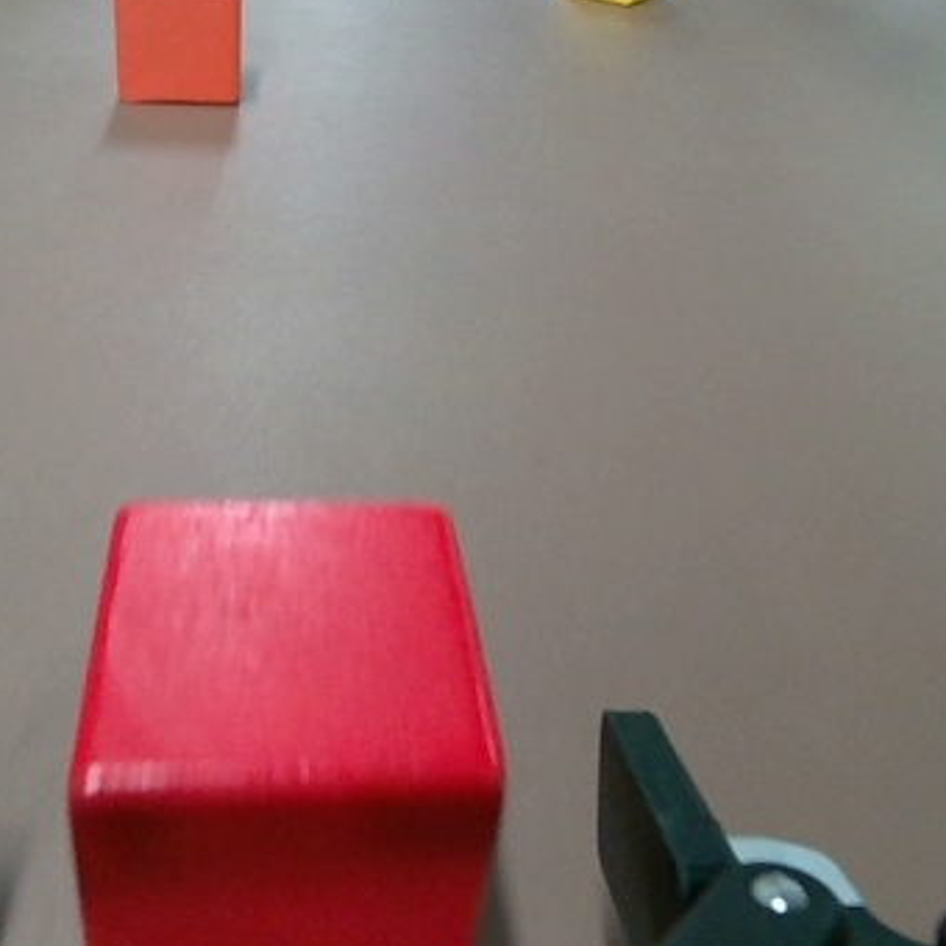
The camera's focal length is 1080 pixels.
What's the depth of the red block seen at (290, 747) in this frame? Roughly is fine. About 12 cm.
